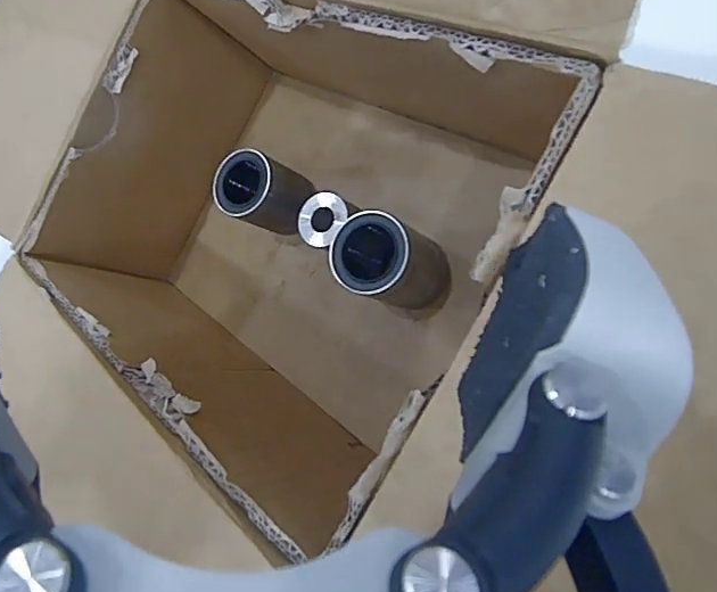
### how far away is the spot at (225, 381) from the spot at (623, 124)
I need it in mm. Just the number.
268

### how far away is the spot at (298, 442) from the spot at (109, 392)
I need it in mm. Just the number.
115

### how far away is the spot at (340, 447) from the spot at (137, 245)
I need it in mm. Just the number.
233

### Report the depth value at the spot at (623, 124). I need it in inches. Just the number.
7.7

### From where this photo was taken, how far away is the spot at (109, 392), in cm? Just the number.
28.8

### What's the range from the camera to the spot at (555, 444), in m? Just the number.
0.078

